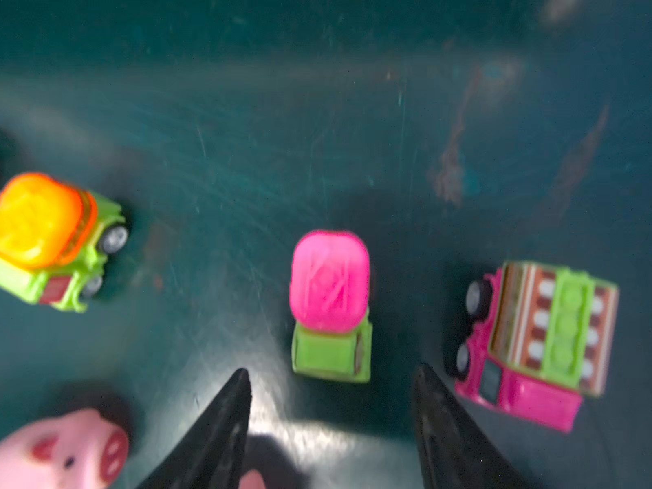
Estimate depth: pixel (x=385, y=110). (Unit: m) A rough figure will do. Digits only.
0.12
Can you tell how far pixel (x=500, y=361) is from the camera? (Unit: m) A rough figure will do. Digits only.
0.09
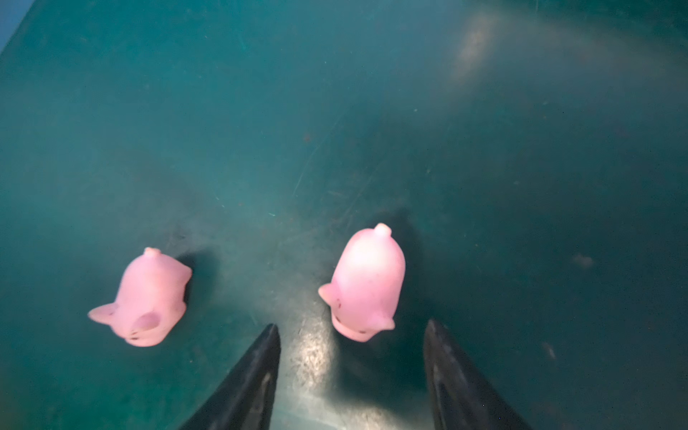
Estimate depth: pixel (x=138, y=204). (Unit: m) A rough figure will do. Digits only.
0.17
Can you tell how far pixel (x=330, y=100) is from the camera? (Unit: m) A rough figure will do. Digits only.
0.15
